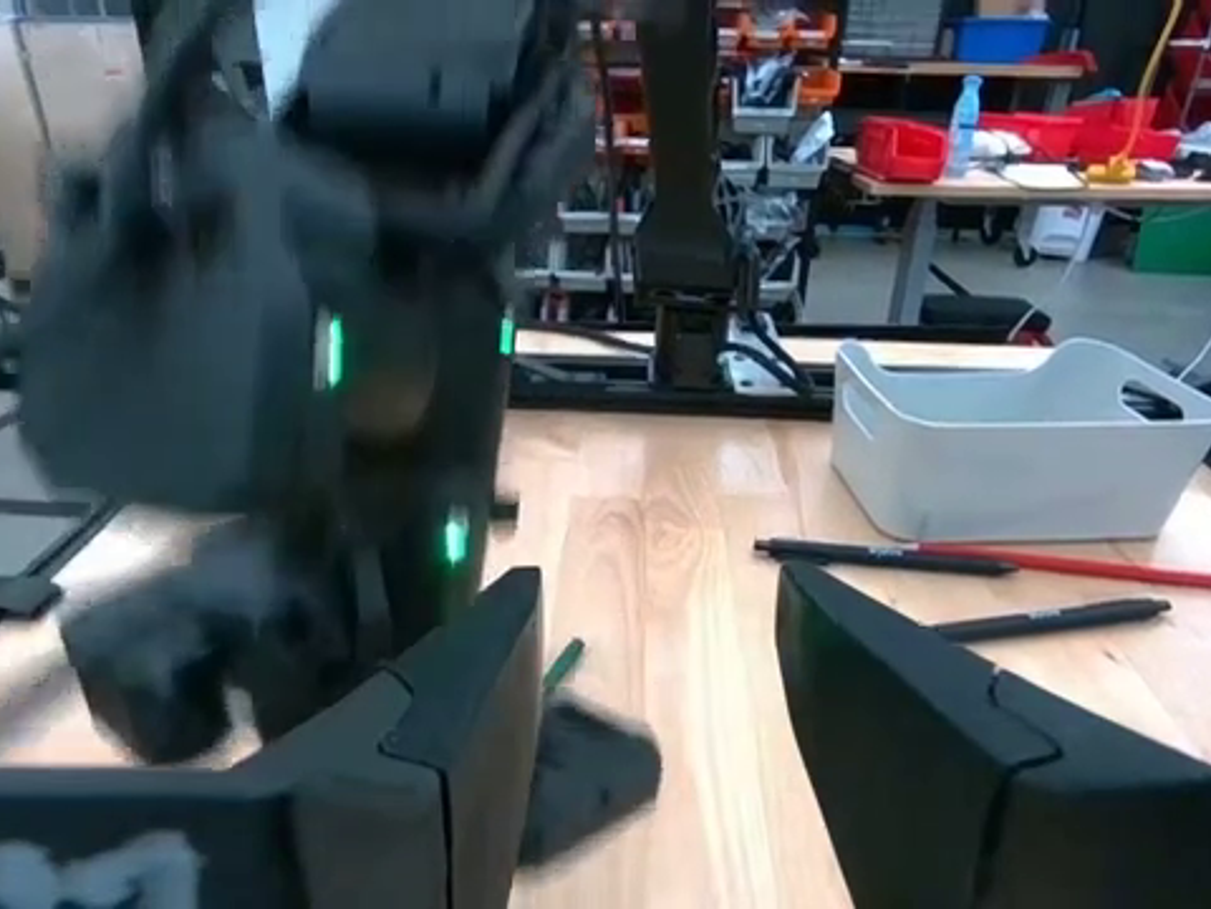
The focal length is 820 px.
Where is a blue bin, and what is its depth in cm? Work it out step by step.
Location: (997, 39)
Edges: (957, 39), (1045, 39)
Size in pixels = 1045 - 957 = 88 px
True size ~ 39.6 cm
Distance from the camera = focal length * true size / size in pixels = 820 * 39.6 / 88 = 369.0 cm
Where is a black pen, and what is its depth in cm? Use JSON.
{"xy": [881, 556], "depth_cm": 45.7}
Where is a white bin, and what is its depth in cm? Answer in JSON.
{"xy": [982, 455], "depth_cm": 44.6}
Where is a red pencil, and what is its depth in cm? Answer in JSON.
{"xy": [1033, 559], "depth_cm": 45.7}
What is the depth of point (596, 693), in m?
0.37
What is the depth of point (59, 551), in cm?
46.4
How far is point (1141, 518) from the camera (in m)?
0.47
